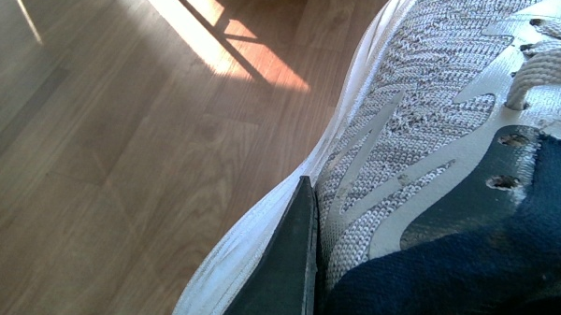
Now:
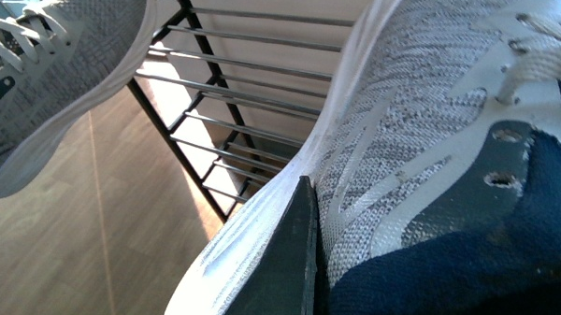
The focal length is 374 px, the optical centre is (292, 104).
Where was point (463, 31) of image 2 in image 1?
moved
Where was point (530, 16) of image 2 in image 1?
moved
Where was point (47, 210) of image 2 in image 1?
out of view
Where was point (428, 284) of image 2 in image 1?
on the gripper
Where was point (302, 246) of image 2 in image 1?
on the gripper
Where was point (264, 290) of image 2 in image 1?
on the gripper
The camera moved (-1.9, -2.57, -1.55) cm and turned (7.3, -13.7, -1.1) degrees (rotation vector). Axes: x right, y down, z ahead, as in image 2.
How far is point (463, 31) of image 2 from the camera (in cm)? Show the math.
Same point in image 1: it moved, so can't triangulate
Estimated depth ≈ 11.0 cm
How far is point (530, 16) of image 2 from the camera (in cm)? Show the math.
Same point in image 1: it moved, so can't triangulate
Estimated depth ≈ 10.5 cm
